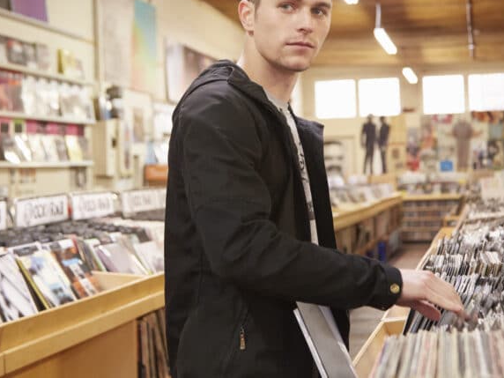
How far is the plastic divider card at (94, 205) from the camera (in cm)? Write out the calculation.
Endpoints: (70, 207), (119, 203)
Actual size ≈ 34.4 cm
Size in the image = √((119 - 70)² + (207 - 203)²) = 49 px
Focal length ≈ 800 px
Distance from the camera = focal length · actual size / size in the image = 800 · 34.4 / 49 = 561.6 cm
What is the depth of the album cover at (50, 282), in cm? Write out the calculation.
Endpoints: (32, 252), (64, 304)
Actual size ≈ 26.7 cm
Size in the image = √((64 - 32)² + (304 - 252)²) = 61 px
Distance from the camera = focal length · actual size / size in the image = 800 · 26.7 / 61 = 350.2 cm
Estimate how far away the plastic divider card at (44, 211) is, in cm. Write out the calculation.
Endpoints: (13, 214), (69, 208)
Actual size ≈ 34.0 cm
Size in the image = √((69 - 13)² + (214 - 208)²) = 56 px
Distance from the camera = focal length · actual size / size in the image = 800 · 34.0 / 56 = 485.7 cm
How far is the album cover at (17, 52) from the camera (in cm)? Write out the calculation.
Endpoints: (16, 39), (16, 64)
Actual size ≈ 25.5 cm
Size in the image = 64 - 39 = 25 px
Distance from the camera = focal length · actual size / size in the image = 800 · 25.5 / 25 = 816.0 cm
